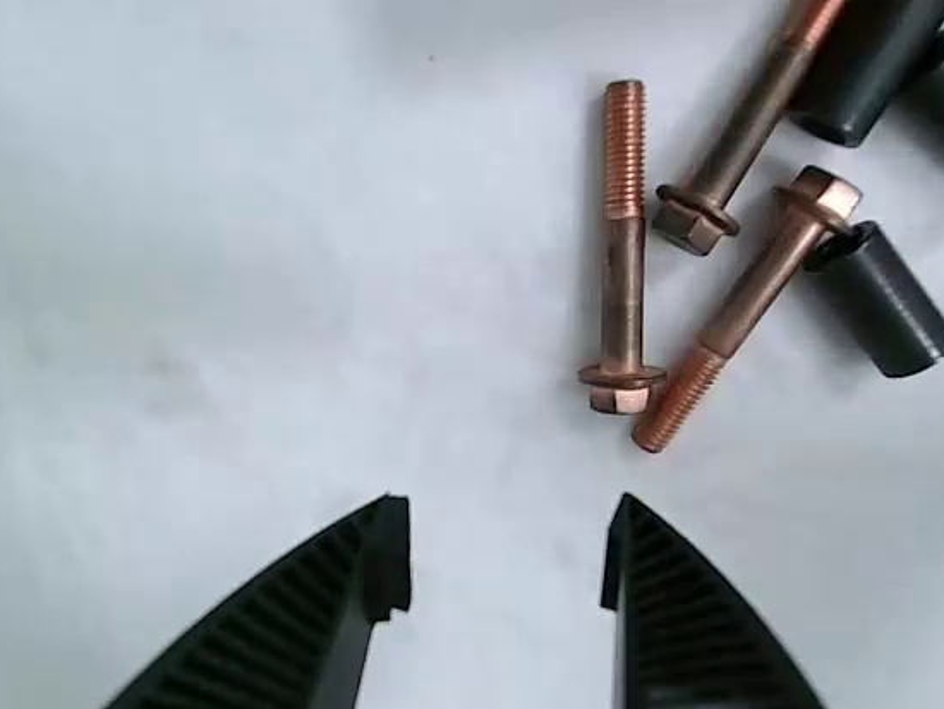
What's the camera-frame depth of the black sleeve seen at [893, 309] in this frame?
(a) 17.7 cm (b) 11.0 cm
a
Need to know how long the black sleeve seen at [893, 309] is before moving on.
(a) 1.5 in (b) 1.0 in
a
